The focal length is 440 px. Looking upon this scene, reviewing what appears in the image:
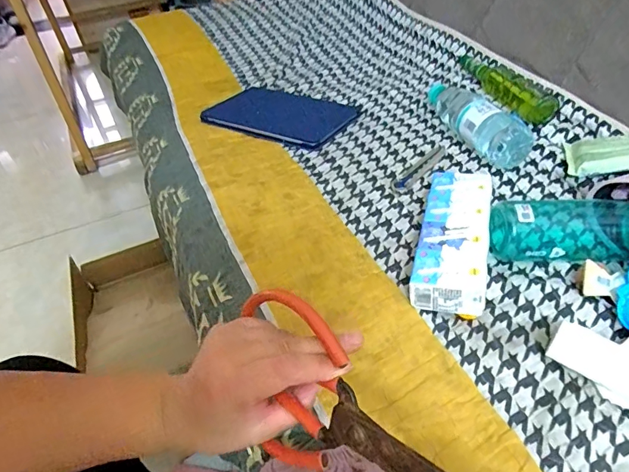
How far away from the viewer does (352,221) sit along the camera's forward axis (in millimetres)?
563

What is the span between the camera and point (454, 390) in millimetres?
405

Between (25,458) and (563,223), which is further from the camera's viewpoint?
(563,223)

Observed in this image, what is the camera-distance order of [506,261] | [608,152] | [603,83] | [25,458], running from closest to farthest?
[25,458] < [506,261] < [608,152] < [603,83]

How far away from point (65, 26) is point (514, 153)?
2.63 meters

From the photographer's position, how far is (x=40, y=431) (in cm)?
29.3

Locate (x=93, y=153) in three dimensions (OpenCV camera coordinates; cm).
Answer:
(-72.9, -27.2, 144.9)

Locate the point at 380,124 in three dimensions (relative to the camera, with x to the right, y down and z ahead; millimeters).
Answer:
(112, -191, 749)

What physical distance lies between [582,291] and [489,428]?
7.66 inches

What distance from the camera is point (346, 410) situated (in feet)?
0.87

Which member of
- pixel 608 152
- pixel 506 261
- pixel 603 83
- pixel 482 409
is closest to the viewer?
pixel 482 409

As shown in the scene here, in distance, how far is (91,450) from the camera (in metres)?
0.30

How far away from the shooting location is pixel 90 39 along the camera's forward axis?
7.885ft

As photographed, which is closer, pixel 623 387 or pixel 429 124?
pixel 623 387

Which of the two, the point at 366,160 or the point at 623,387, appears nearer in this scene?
the point at 623,387

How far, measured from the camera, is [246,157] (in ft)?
2.20

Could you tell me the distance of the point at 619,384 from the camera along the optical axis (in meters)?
0.41

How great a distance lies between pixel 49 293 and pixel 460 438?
1.11 m

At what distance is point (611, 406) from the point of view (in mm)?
400

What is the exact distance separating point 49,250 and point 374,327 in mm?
1060

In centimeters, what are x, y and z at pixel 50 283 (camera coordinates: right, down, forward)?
(-68.3, 12.2, 113.5)

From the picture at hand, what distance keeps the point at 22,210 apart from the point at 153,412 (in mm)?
1242

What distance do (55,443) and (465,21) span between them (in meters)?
0.97
